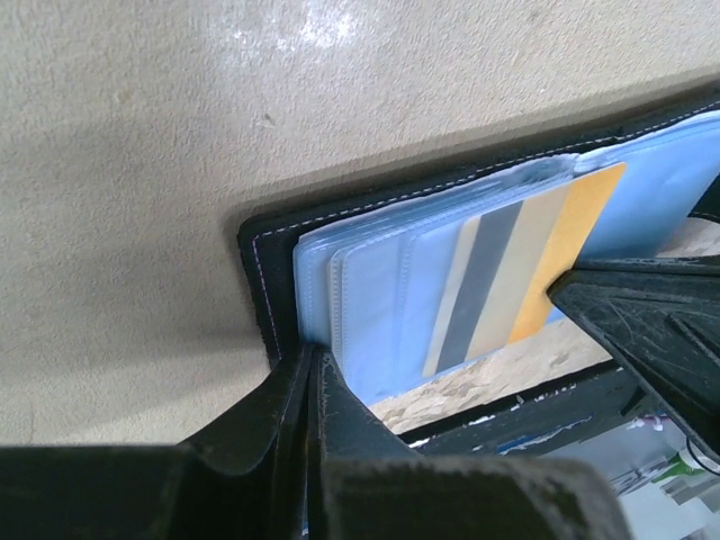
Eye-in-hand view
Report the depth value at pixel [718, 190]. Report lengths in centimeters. Close to 18.1 centimeters.
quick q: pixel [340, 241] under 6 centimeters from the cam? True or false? False.
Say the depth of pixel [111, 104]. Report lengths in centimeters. Its depth is about 8.0 centimeters.
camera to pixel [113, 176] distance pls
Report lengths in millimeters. That's 89 millimeters.
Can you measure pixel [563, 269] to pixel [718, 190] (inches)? It's about 2.7 inches.
